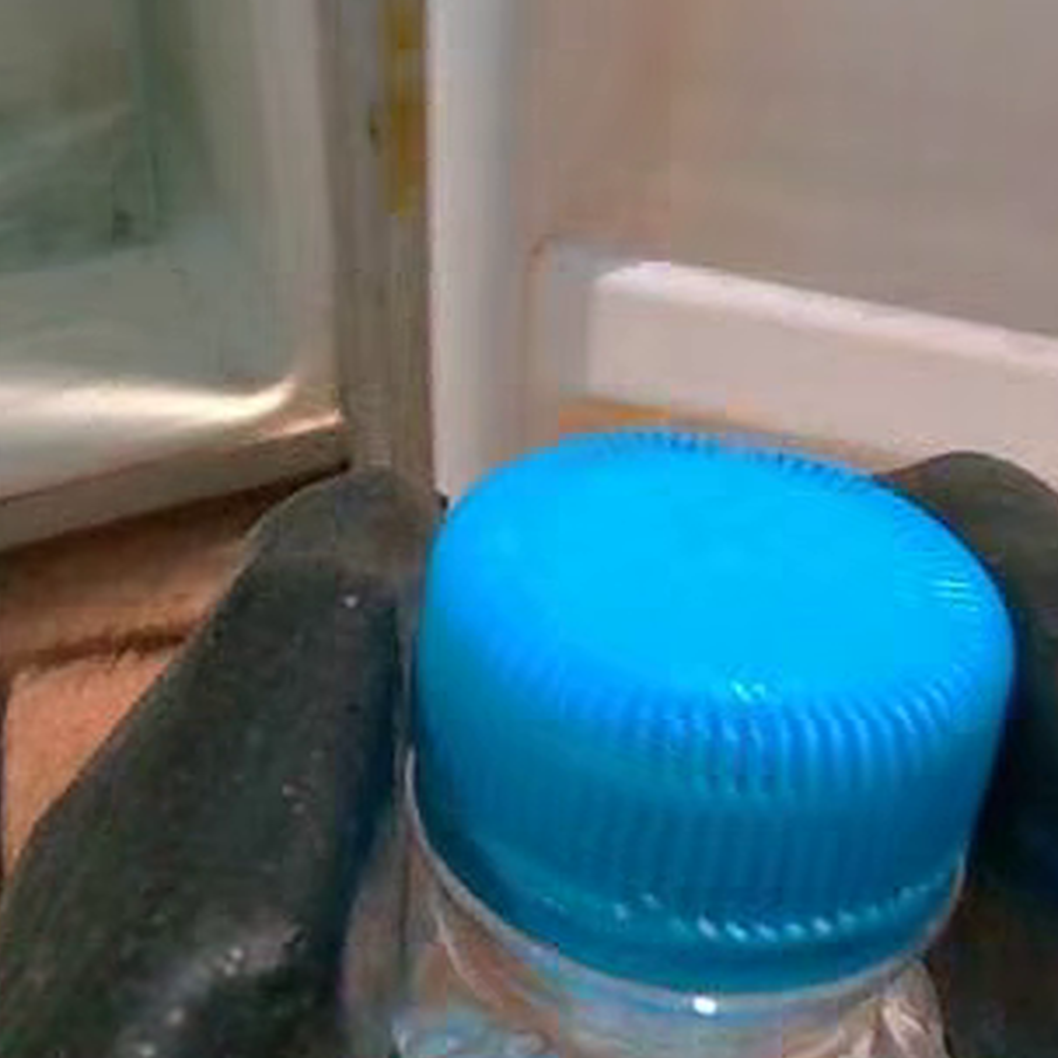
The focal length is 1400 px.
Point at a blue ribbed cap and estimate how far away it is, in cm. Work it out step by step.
Location: (717, 665)
Edge pixels: (415, 658), (987, 772)
Span in the image = sqrt((987 - 415)^2 + (772 - 658)^2) = 583 px
Real span: about 2.9 cm
Depth = focal length * real span / span in the image = 1400 * 2.9 / 583 = 7.0 cm
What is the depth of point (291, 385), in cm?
41.3
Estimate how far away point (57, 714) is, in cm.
38.0
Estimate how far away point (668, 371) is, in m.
0.219
